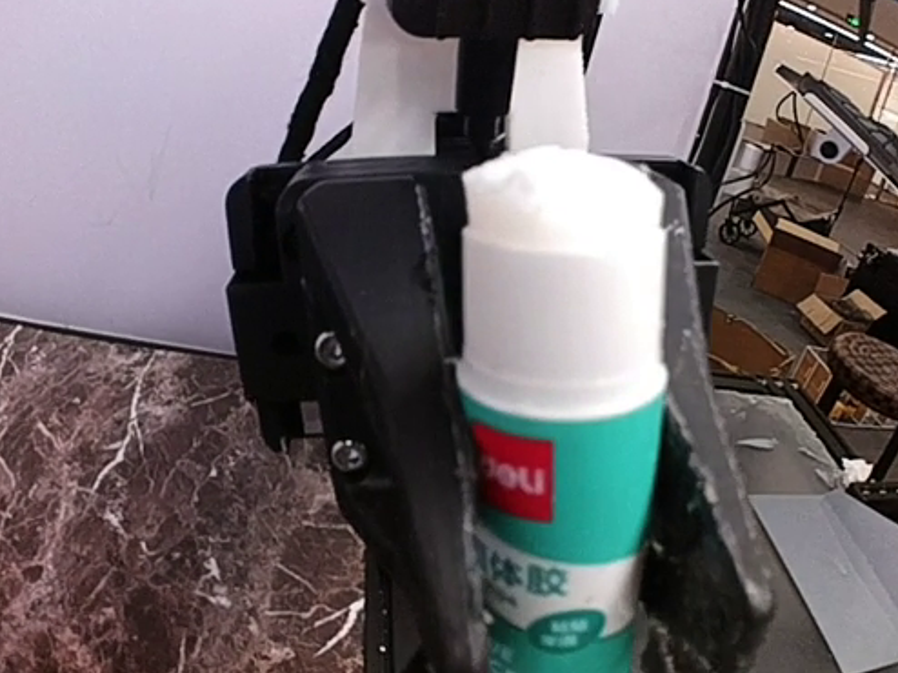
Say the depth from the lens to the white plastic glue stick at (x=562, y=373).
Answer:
0.057 metres.
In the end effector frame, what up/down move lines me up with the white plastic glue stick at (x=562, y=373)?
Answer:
Up 0.060 metres.
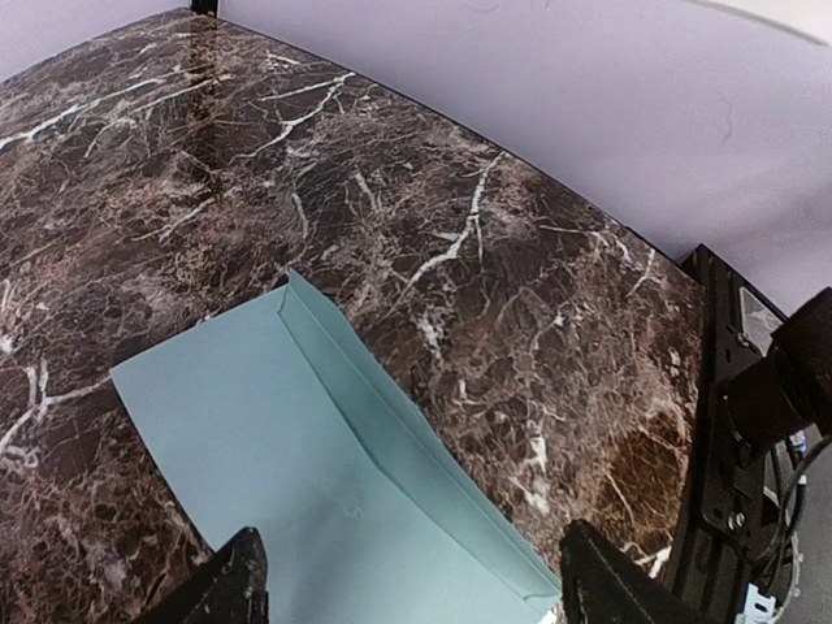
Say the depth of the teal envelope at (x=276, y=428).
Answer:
0.196 metres.
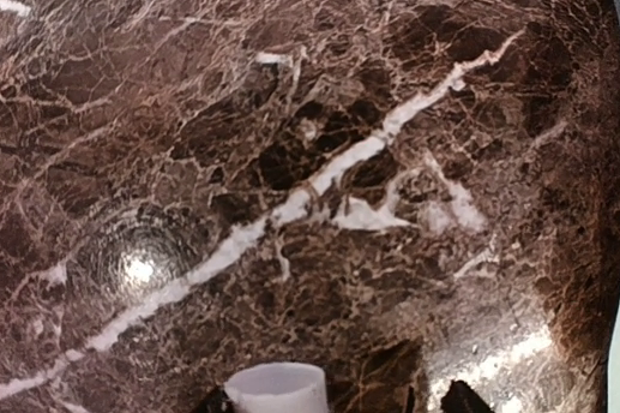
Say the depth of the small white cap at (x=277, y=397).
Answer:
0.087 metres.
